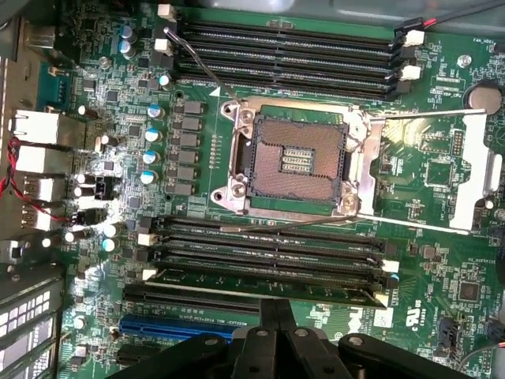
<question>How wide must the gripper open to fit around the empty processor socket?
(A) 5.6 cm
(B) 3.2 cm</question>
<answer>A</answer>
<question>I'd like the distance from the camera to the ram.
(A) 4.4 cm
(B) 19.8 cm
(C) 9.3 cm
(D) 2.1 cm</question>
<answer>B</answer>
